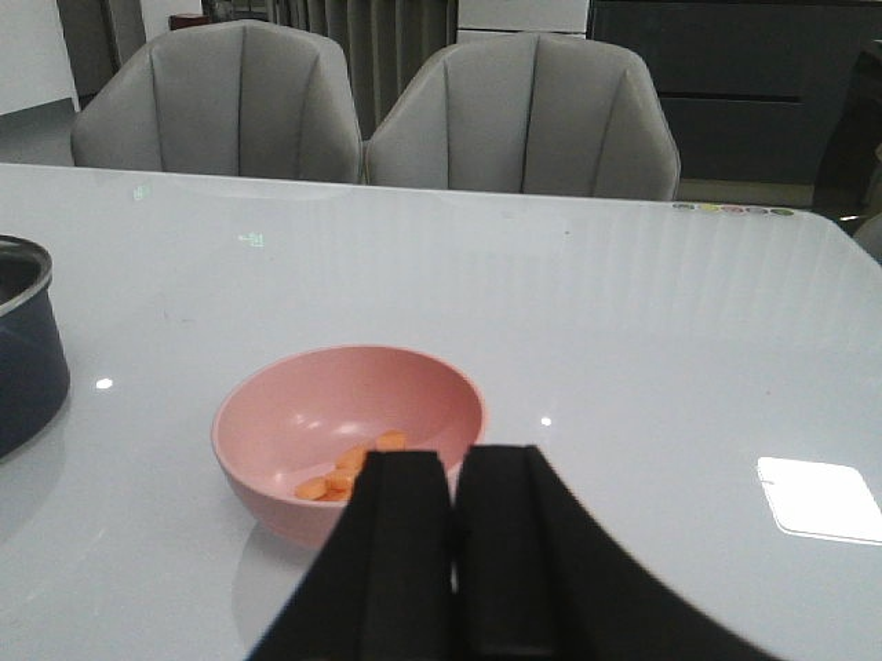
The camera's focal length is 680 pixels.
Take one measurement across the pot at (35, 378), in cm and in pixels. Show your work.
True span ≈ 12.4 cm
Opposite edges: (35, 244), (35, 434)
Span in pixels = 434 - 244 = 190 px
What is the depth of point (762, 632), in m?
0.302
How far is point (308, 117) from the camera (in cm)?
111.9
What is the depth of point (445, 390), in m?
0.388
